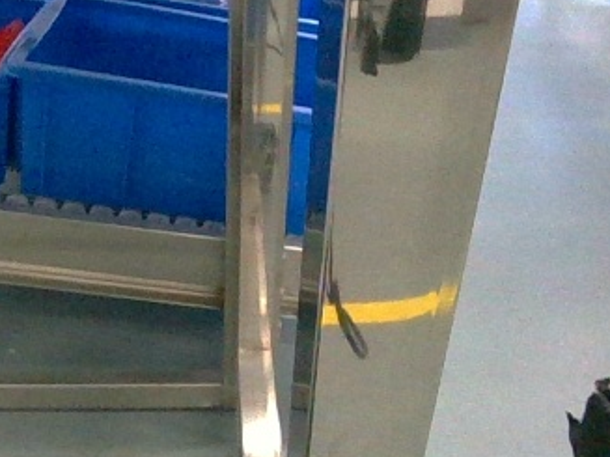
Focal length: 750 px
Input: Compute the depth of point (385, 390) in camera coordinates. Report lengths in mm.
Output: 220 mm.
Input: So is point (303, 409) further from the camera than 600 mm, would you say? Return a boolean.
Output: False
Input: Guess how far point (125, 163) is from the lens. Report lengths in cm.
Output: 90 cm.
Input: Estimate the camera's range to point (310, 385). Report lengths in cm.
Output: 22 cm.
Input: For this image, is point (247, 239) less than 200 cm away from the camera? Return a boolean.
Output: True
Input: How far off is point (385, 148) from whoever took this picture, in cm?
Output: 18 cm.
